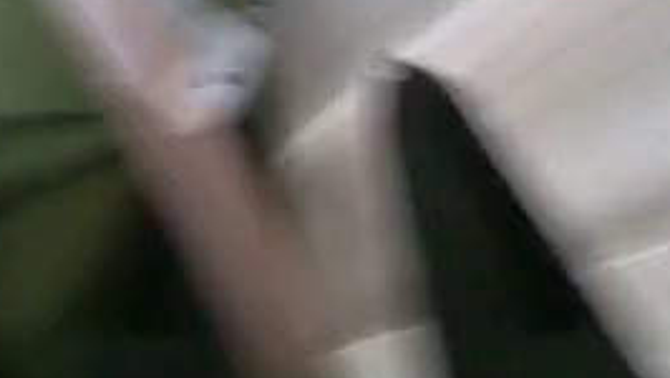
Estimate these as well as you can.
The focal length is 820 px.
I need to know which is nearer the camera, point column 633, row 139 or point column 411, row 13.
point column 411, row 13
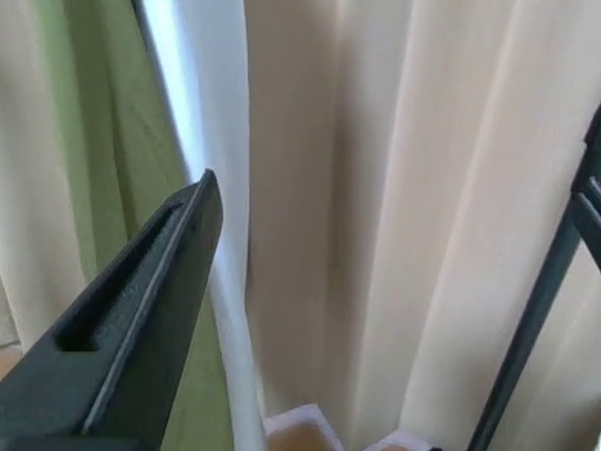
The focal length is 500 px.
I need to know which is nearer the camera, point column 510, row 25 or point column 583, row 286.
point column 510, row 25
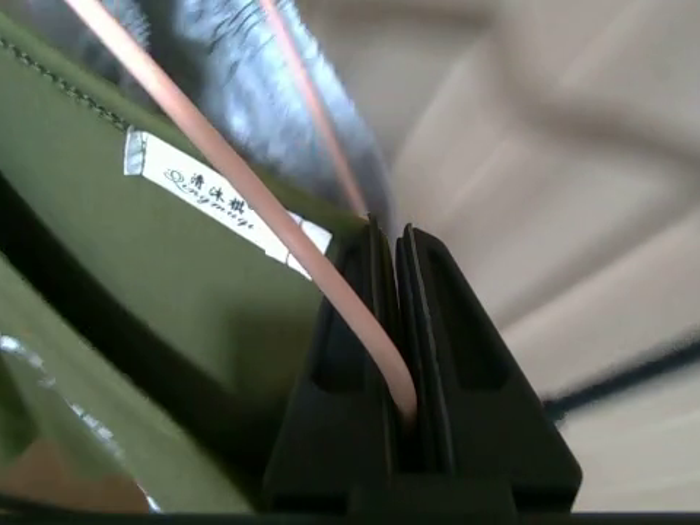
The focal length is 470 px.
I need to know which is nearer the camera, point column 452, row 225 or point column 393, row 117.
point column 393, row 117
